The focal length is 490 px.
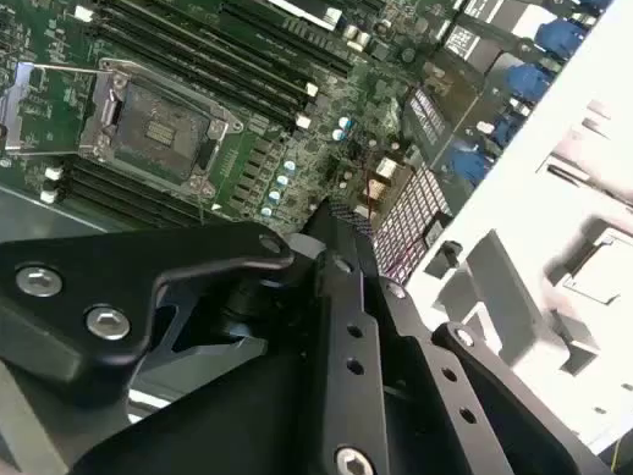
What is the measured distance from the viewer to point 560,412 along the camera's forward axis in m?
0.507

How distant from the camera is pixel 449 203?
23.4 cm

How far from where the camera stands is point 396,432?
84mm

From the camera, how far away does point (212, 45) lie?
31.4 centimetres

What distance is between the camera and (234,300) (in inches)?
4.27

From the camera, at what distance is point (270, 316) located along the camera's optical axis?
0.376ft

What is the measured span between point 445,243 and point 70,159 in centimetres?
28.2

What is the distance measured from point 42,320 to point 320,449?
0.043m

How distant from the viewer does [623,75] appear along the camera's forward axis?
334mm

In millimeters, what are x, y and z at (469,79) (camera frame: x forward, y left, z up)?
(238, -74, 76)

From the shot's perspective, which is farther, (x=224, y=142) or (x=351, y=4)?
(x=224, y=142)

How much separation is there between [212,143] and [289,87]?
0.069 meters

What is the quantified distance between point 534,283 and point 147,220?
32.7 centimetres

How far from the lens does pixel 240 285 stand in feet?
0.354

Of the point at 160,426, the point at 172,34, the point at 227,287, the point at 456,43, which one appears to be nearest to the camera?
the point at 160,426

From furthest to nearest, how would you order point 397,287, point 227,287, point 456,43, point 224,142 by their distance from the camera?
point 224,142, point 456,43, point 397,287, point 227,287

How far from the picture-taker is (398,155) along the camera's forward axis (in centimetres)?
33.8

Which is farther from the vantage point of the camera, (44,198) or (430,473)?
(44,198)

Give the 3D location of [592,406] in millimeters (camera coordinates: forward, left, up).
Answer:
(501, -288, -176)

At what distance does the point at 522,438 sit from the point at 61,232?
1.139 ft

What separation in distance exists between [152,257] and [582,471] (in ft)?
0.297

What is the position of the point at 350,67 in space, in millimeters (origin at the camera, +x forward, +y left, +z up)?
(318, -22, 110)

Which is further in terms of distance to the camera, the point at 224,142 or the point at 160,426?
the point at 224,142
